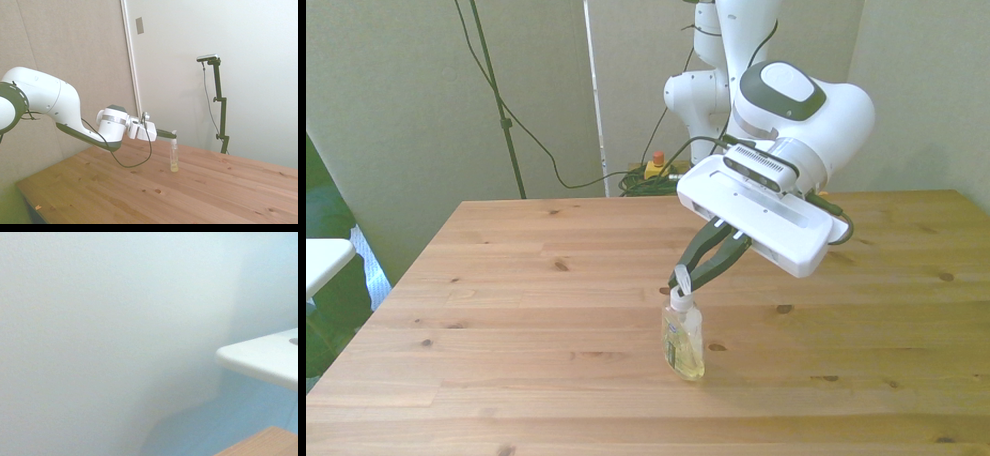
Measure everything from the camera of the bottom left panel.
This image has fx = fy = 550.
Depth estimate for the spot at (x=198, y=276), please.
962 mm.

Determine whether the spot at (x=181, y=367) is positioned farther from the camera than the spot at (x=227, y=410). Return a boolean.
False

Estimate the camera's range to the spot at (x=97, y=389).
845 mm.

